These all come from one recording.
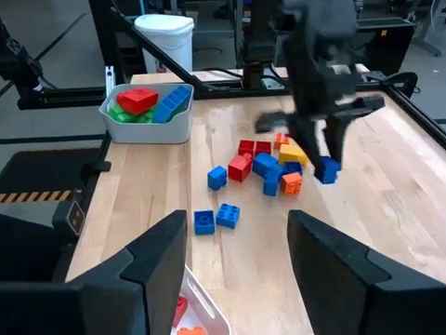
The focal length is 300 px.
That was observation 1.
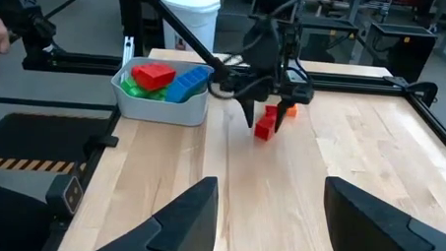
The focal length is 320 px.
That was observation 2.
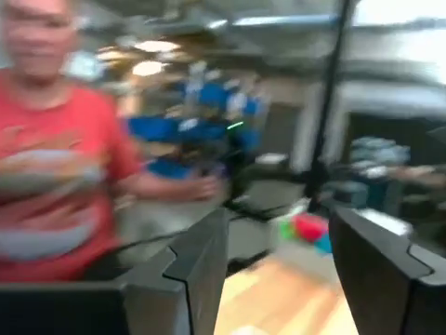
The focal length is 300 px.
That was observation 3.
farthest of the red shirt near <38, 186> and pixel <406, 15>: pixel <406, 15>
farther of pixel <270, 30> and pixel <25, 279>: pixel <270, 30>
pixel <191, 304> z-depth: 0.067 m
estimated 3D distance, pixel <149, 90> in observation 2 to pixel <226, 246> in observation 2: 0.365 m
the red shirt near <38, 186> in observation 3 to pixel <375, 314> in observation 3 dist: 0.696 m
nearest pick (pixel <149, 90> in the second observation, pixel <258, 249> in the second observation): pixel <258, 249> in the second observation
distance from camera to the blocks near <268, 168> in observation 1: 0.557 m
